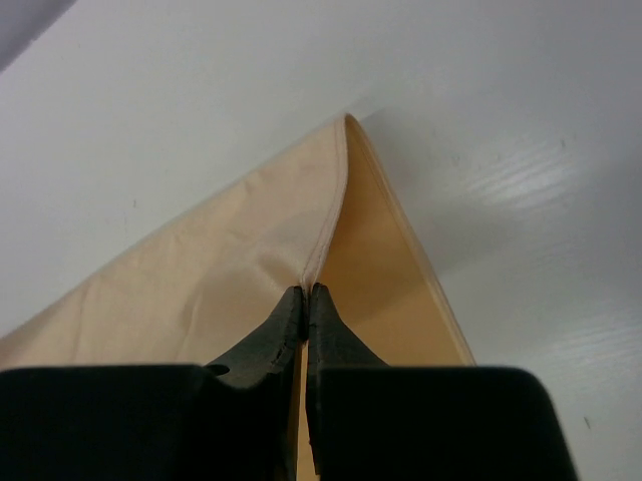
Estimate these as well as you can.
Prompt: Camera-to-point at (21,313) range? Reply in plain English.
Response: I'd say 39.8 centimeters.

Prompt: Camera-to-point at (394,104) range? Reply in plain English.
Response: I'd say 25.6 centimeters.

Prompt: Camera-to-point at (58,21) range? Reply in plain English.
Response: I'd say 35.8 centimeters.

